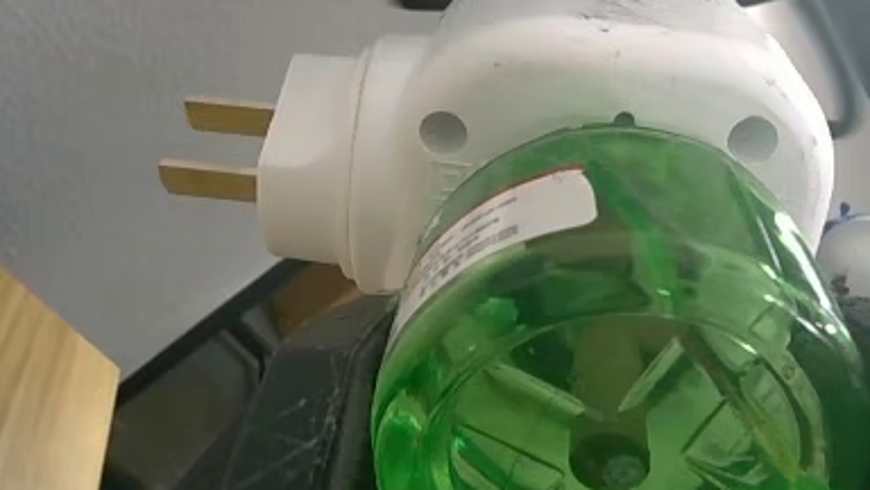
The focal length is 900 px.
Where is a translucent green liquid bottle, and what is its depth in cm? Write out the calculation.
Location: (624, 418)
Endpoints: (379, 379), (862, 379)
Size in the image = 862 - 379 = 483 px
Physical size: about 3.9 cm
Depth = focal length * physical size / size in the image = 900 * 3.9 / 483 = 7.3 cm
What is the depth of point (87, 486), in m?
0.42
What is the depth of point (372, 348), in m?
0.08
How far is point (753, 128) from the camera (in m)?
0.10
